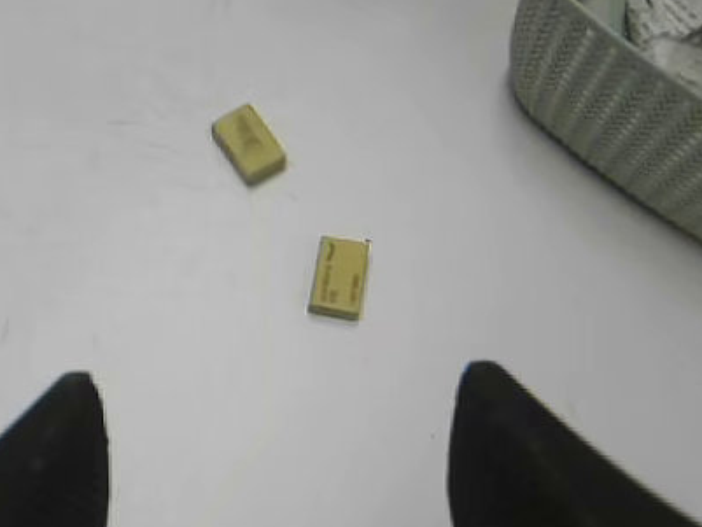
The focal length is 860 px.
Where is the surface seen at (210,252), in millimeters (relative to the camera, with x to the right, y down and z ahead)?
(-60, -4, 363)

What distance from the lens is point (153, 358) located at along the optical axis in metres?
0.345

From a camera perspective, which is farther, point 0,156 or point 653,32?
point 653,32

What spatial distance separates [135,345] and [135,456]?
0.144 ft

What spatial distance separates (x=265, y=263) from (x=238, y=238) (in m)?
0.016

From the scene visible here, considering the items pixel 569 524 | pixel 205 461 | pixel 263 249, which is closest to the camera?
pixel 569 524

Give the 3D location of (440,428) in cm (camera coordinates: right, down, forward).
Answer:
(3.6, 6.6, 35.1)

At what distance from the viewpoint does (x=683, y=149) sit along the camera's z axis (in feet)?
1.115

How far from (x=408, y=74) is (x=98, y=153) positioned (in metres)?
0.147

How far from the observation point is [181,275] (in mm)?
358

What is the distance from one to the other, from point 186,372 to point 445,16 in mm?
211

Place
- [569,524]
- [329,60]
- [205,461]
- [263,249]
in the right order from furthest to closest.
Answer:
[329,60]
[263,249]
[205,461]
[569,524]

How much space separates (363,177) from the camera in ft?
1.258

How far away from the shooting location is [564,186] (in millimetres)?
395

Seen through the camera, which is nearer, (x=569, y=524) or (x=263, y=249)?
(x=569, y=524)

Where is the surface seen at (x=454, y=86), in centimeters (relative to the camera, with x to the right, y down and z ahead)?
(4.8, -8.3, 40.5)

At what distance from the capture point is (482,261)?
37.7 centimetres

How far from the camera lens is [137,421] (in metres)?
0.336

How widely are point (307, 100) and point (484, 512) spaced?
30.6 cm

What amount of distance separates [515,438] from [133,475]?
0.856ft

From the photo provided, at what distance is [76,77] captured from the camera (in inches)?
15.03

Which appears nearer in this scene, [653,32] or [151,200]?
[151,200]

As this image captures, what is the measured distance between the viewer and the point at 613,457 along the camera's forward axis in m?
0.356
